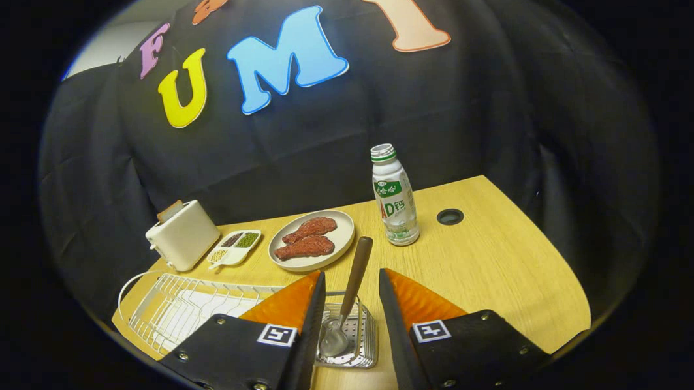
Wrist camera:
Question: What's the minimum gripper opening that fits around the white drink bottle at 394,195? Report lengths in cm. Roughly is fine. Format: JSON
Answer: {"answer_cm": 6}

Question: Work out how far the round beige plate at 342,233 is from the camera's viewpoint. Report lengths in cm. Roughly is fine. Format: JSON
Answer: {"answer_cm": 44}

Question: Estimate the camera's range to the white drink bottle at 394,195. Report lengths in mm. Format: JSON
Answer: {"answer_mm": 308}

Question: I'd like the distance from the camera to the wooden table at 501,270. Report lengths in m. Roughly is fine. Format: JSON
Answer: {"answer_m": 0.22}

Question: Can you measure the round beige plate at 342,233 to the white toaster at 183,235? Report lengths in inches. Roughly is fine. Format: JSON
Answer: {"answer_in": 19}

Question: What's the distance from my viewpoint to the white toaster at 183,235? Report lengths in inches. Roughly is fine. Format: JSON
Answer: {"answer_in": 19}

